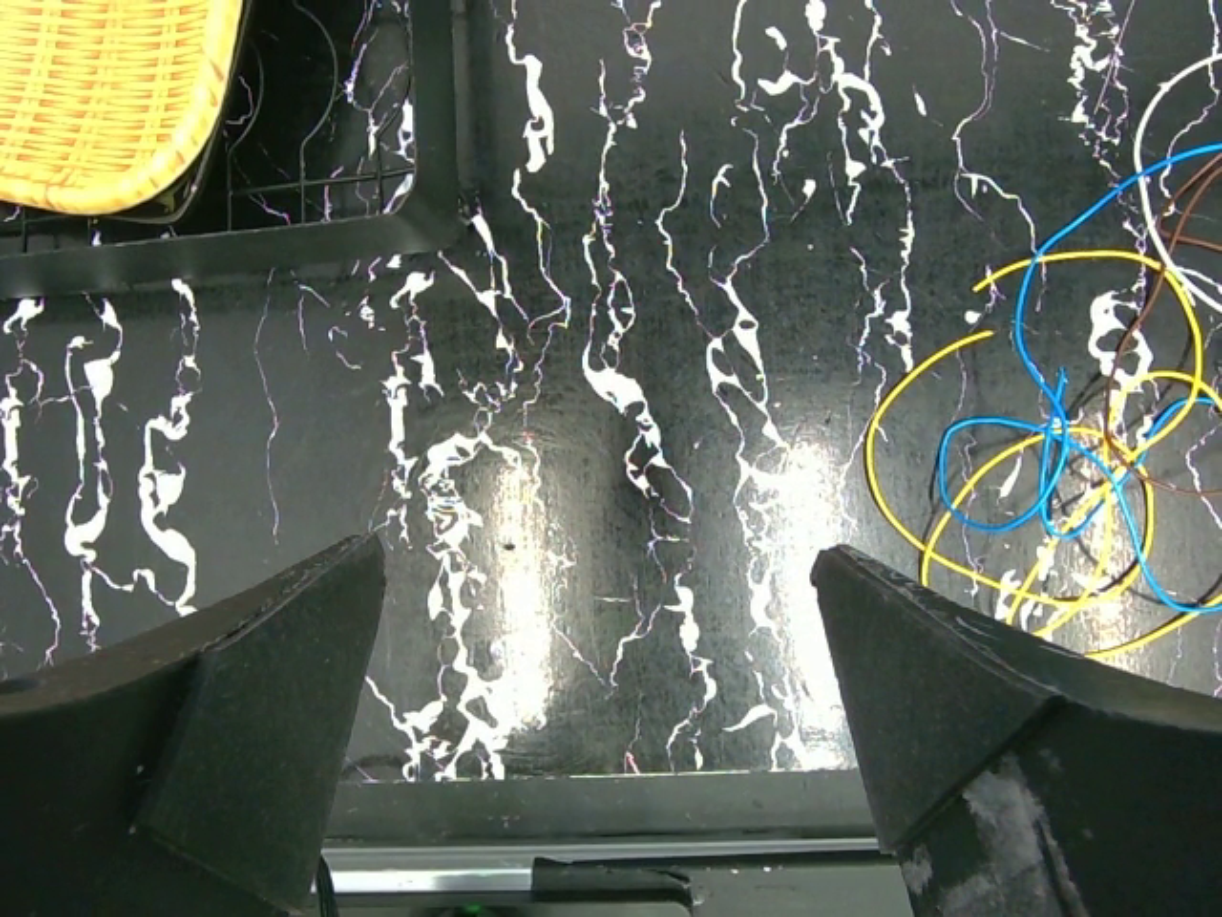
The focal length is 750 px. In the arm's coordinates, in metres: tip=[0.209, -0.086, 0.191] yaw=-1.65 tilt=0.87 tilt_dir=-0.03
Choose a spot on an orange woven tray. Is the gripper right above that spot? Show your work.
Orange woven tray: at (111, 85)
Going straight down, the gripper lands at: (632, 510)
Gap right in the image ~ -0.215 m
Gap up in the image ~ 0.174 m
Image right, in the arm's axes = (cos(yaw), sin(yaw)) = (cos(-1.65), sin(-1.65)) = (-0.079, -0.997)
Image up, in the arm's axes = (-sin(yaw), cos(yaw)) = (0.997, -0.079)
Move = gap right * image right + gap up * image up = -0.215 * (-0.079, -0.997) + 0.174 * (0.997, -0.079) = (0.190, 0.201) m
New position = tip + move = (0.209, -0.086) + (0.190, 0.201) = (0.399, 0.115) m
Distance to move = sqrt(0.190**2 + 0.201**2) = 0.277 m
Lined up (within 0.02 m)? 0.277 >= 0.02, so no
